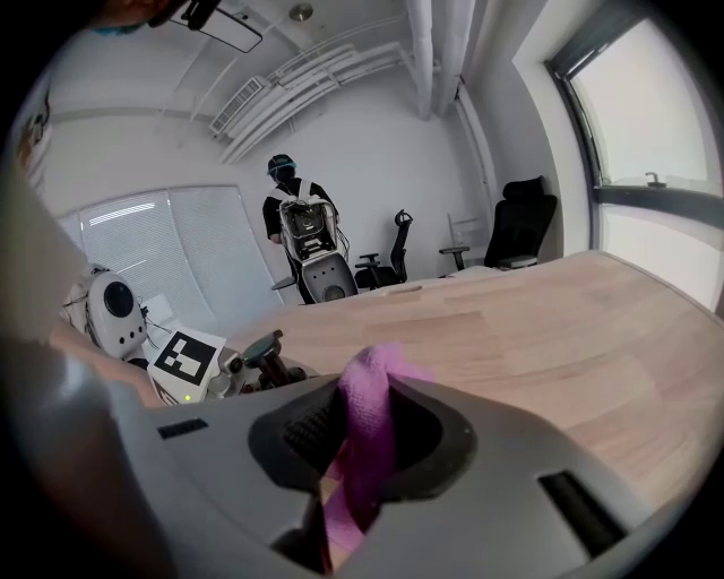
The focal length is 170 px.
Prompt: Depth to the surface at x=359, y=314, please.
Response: approx. 44.8 centimeters

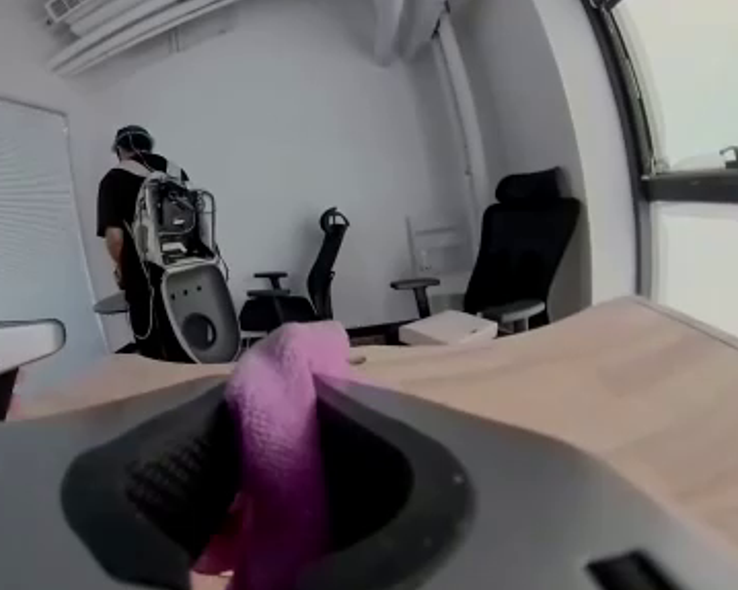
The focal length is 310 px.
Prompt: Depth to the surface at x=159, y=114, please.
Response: approx. 186.0 centimeters

